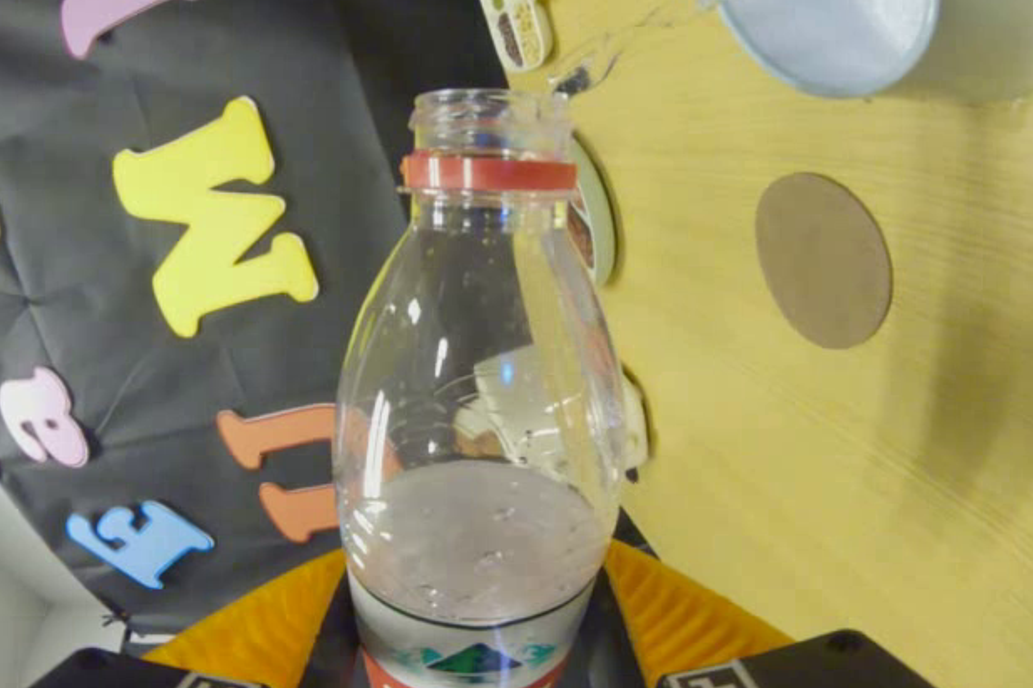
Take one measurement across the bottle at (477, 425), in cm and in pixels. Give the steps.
Real size ≈ 5.3 cm
Edge pixels: (335, 425), (623, 425)
Apparent size = 623 - 335 = 288 px
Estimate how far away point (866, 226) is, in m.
0.21
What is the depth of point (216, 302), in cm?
77.8
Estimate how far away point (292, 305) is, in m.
0.78
